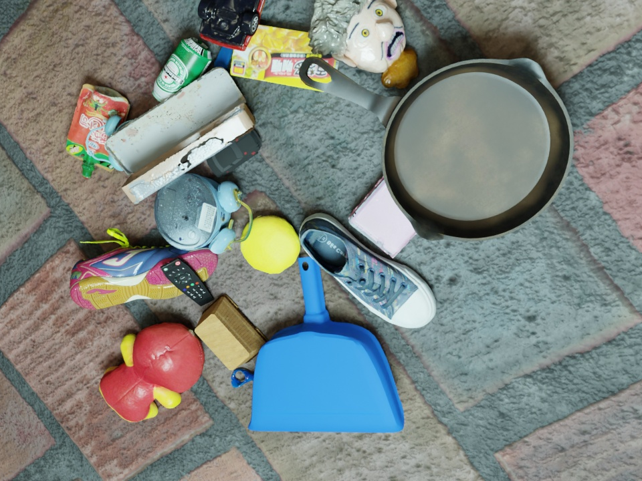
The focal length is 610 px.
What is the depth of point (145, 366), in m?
0.988
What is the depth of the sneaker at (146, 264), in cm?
99.2
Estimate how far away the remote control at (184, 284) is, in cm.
97.1
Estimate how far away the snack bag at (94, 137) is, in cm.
99.1
